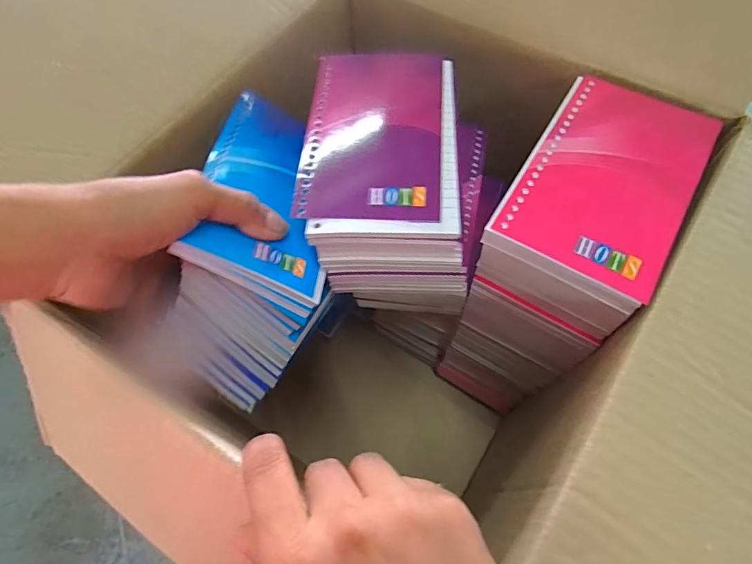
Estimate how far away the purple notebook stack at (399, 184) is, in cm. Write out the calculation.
Opposite edges: (386, 52), (386, 310)
Physical size ≈ 16.2 cm
Apparent size = 310 - 52 = 258 px
Focal length ≈ 440 px
Depth = focal length · physical size / apparent size = 440 · 16.2 / 258 = 27.6 cm
